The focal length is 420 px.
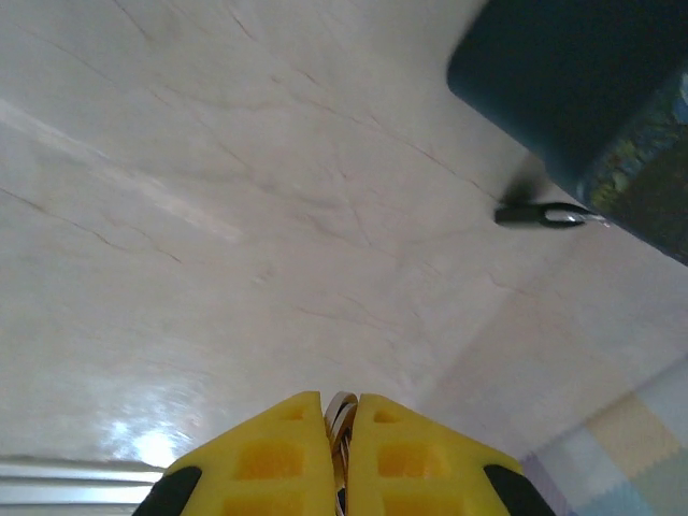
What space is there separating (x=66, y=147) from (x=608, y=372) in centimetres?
55.3

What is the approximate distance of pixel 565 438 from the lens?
65.4 cm

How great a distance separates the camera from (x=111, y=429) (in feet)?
0.765

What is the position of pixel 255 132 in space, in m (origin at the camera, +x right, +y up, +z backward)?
(-0.029, 0.044, -0.147)

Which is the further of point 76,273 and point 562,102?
point 76,273

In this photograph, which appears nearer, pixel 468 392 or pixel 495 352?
pixel 495 352

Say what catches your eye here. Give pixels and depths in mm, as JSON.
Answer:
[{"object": "thin silver key", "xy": [341, 413], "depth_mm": 80}, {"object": "dark block", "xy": [581, 86], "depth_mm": 109}, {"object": "small dark padlock", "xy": [541, 216], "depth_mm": 191}]

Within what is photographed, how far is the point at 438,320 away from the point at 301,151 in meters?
0.161

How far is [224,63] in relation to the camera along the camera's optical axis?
0.424 feet

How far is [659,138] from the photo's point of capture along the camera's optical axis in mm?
104

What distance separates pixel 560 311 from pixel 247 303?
251 millimetres

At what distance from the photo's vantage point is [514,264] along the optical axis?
260 mm

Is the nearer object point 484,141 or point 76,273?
point 76,273

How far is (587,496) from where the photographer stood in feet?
2.008

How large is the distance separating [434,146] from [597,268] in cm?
19.8

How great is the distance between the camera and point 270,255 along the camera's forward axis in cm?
18.7

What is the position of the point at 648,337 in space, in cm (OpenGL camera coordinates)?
(33.1, -8.3, -44.5)

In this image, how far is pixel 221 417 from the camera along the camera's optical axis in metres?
0.263
